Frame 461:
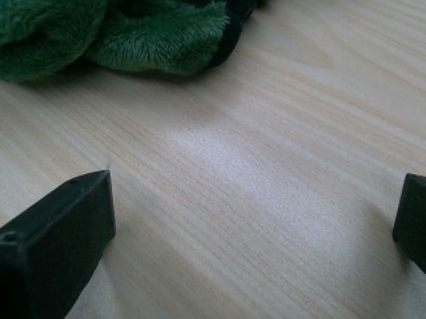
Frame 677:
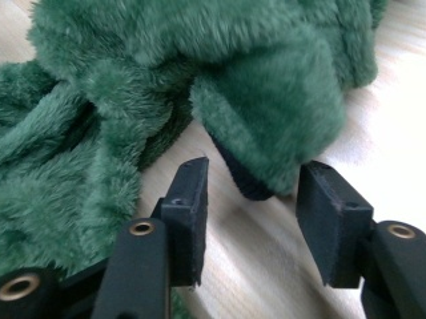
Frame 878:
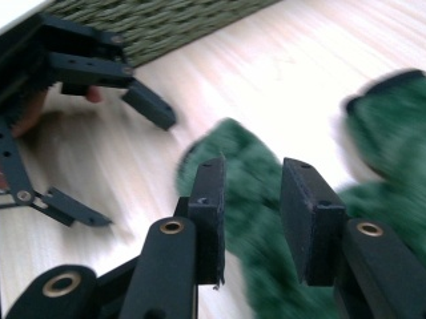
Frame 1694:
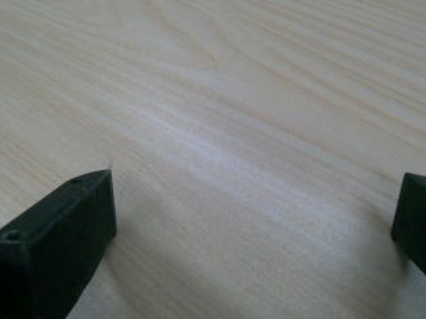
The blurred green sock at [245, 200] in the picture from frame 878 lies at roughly 15.7 cm from the camera.
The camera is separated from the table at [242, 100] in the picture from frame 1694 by 12.2 cm.
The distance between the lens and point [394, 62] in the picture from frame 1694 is 12.9 cm.
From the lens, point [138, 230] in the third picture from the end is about 6.4 cm away.
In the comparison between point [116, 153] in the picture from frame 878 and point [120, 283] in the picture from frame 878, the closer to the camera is point [120, 283] in the picture from frame 878.
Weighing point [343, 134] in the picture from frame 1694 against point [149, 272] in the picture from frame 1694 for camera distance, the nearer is point [149, 272] in the picture from frame 1694.
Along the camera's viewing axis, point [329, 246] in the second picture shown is 6.8 cm out.
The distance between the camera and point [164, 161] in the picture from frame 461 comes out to 11.0 cm.
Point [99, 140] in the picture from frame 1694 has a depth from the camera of 11.5 cm.
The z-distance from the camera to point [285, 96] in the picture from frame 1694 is 12.2 cm.
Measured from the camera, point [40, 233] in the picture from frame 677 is 10.6 cm away.
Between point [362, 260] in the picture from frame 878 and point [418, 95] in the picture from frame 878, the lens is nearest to point [362, 260] in the picture from frame 878.
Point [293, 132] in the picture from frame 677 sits 8.3 cm from the camera.
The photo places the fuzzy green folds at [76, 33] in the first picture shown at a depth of 10.5 cm.
